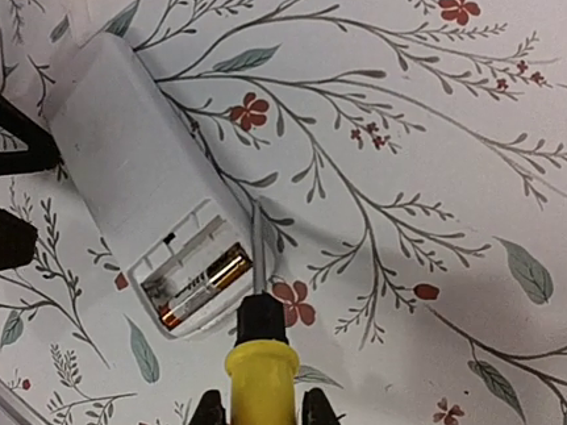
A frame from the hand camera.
lens-to-pixel column 432, row 317 distance:
14.3 centimeters
pixel column 112, row 219 z-depth:
16.9 centimeters
direct distance pixel column 147, row 87–pixel column 49, row 213:
9.0 centimeters
